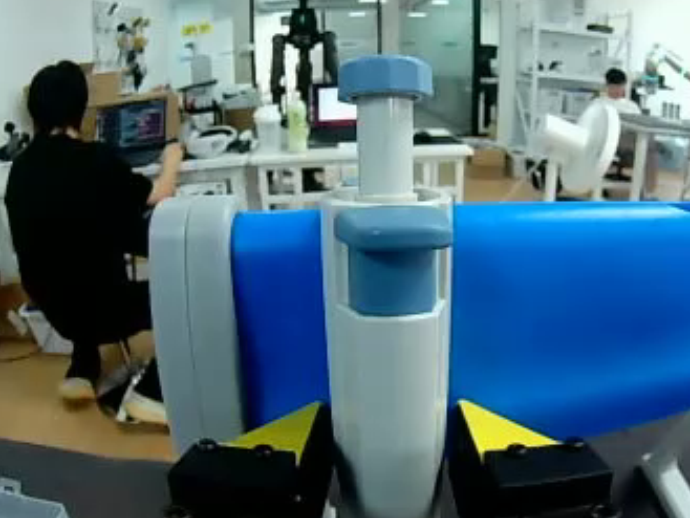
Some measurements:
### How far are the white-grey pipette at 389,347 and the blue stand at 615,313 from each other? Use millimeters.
Close to 70 millimeters.

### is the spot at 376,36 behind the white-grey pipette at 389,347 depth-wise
yes

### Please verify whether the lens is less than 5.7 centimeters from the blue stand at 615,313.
no

